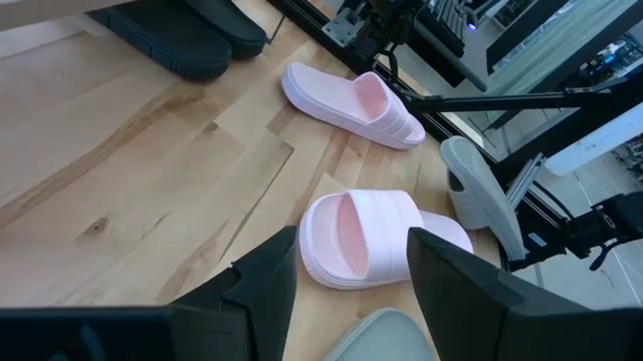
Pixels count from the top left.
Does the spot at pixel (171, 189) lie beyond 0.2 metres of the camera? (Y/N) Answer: Y
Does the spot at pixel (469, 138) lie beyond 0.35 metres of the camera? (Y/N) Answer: Y
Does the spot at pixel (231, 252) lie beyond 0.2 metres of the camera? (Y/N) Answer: Y
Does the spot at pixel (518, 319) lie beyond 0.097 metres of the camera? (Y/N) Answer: N
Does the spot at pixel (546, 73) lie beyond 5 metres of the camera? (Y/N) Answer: N
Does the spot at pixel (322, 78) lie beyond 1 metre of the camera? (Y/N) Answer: N
